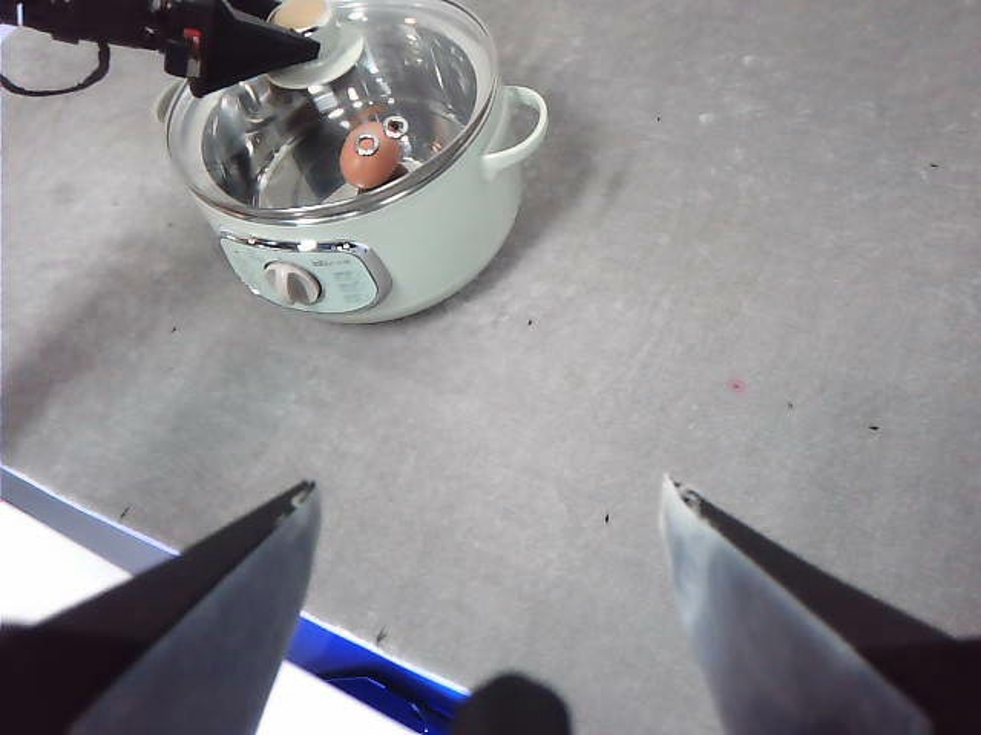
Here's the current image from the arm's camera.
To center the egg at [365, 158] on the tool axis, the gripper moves 0.103 metres to the left and 0.029 metres up.
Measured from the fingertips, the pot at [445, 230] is 0.359 metres away.
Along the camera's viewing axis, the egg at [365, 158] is 0.524 metres out.
